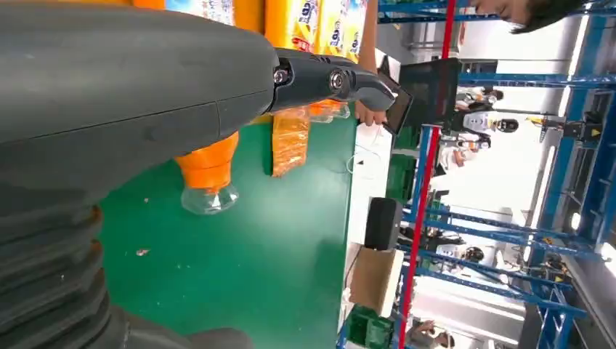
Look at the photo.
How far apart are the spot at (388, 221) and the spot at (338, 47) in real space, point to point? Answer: 79.0 cm
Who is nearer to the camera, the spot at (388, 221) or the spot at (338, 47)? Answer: the spot at (338, 47)
